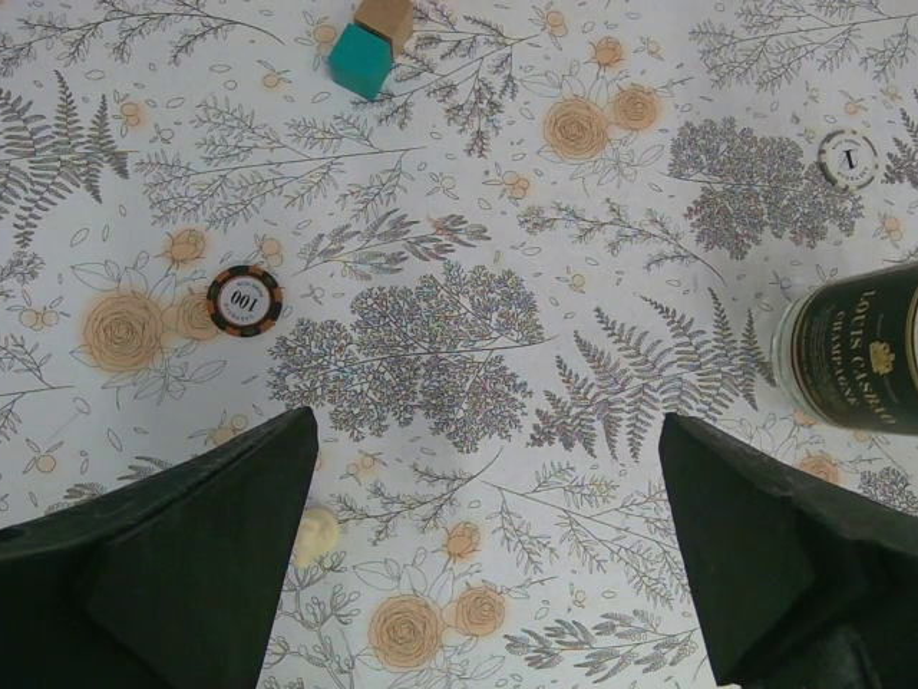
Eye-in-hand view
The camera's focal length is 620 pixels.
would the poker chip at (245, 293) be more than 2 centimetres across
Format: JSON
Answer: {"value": true}
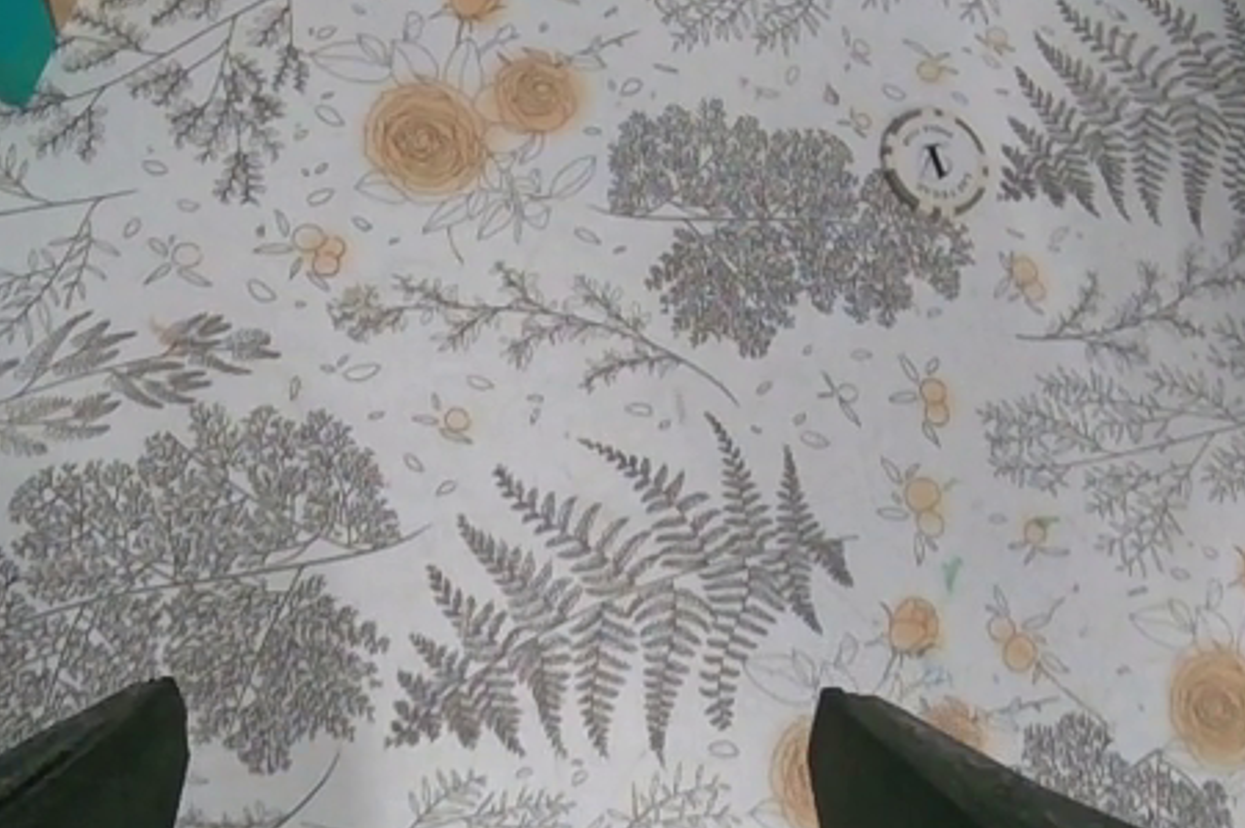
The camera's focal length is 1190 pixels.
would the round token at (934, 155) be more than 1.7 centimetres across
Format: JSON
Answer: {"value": true}
